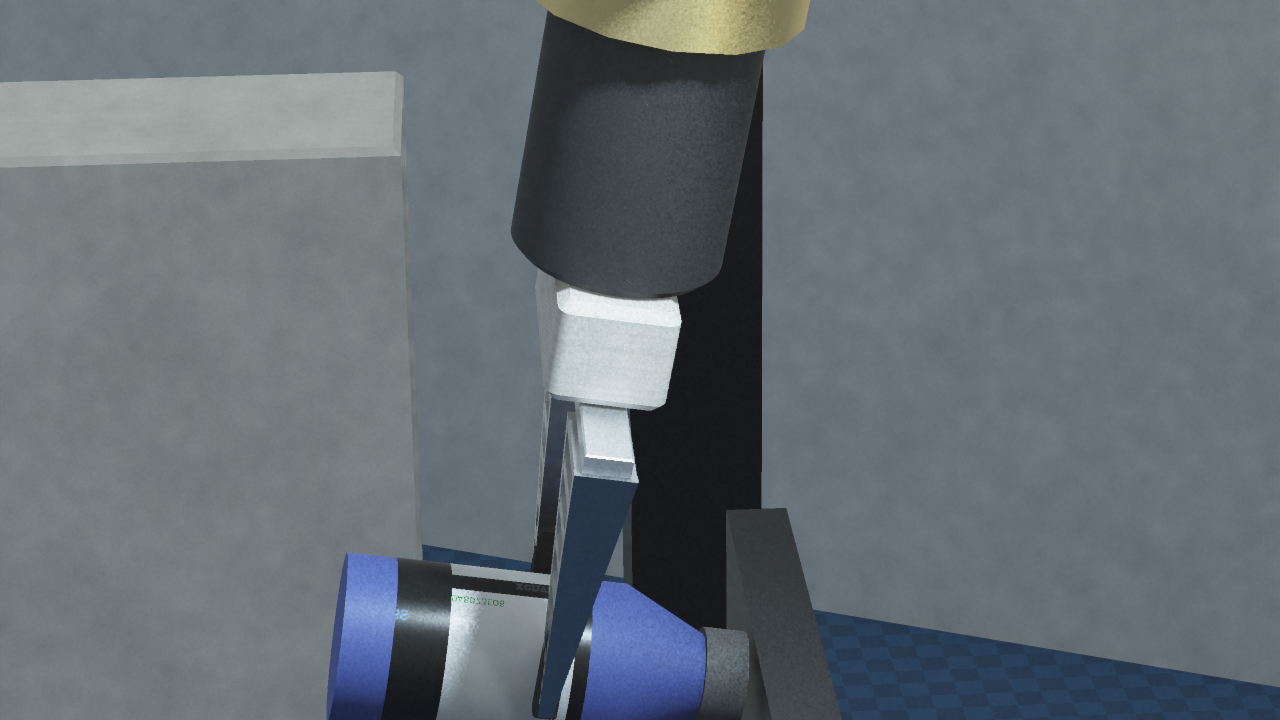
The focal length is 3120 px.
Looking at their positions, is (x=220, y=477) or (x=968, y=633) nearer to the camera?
(x=220, y=477)

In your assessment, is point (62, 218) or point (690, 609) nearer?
point (62, 218)

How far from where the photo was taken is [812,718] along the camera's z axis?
894 mm

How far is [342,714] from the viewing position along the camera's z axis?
92.1 centimetres

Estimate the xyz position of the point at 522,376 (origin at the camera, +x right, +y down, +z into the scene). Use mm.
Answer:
(-117, 16, 3093)

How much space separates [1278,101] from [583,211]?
1948mm

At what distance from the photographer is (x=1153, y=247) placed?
279.0 centimetres

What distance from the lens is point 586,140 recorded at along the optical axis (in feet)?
2.751

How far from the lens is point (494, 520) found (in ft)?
10.382

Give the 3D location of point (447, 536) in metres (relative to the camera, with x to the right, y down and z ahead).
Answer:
(-0.197, 0.181, 3.194)

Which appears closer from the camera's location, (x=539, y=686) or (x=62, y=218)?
(x=539, y=686)

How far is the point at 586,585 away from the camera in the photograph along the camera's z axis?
0.872 metres

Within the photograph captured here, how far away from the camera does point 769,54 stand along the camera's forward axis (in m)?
2.871

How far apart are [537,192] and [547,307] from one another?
0.129 feet

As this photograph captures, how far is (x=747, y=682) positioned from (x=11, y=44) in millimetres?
2395

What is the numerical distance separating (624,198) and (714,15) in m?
0.060

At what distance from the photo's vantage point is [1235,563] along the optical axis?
286.4 cm
